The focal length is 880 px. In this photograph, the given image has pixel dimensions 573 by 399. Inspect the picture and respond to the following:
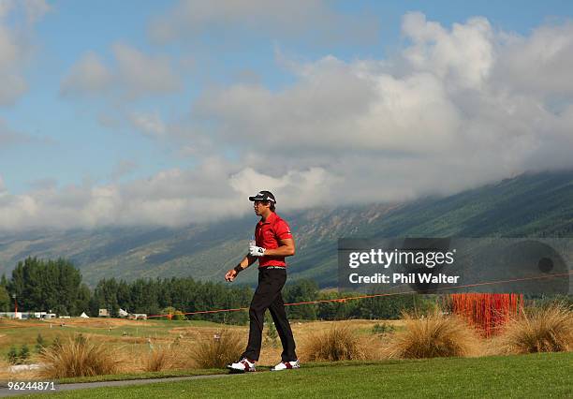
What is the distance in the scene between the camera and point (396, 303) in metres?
28.0

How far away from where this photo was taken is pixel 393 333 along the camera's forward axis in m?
16.5

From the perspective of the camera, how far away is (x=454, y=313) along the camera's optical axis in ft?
61.3

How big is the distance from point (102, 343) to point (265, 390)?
610cm

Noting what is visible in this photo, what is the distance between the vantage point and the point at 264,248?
13.3m

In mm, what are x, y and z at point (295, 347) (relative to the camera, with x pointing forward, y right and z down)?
(15078, 153, 2549)

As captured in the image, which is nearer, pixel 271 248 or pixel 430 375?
pixel 430 375

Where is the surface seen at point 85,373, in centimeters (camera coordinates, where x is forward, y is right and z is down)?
(1485, -340, 294)

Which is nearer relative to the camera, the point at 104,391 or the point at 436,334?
the point at 104,391

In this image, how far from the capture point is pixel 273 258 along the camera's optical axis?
43.9 ft

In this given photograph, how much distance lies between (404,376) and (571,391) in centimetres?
246

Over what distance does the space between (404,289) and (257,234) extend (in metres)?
18.2

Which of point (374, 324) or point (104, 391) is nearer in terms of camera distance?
point (104, 391)

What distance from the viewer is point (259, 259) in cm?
1348

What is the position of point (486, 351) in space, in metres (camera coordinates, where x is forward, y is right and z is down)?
(15.84, 3.61, 2.75)

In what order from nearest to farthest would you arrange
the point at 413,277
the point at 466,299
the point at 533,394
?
the point at 533,394 → the point at 466,299 → the point at 413,277

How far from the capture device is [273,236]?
1345 cm

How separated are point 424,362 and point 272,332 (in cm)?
1465

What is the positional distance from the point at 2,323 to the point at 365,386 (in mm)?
59071

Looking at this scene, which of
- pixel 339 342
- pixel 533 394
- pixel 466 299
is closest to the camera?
pixel 533 394

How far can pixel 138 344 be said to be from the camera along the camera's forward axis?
64.5 ft

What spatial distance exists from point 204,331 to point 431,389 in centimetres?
738

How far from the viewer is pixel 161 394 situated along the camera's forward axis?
10992mm
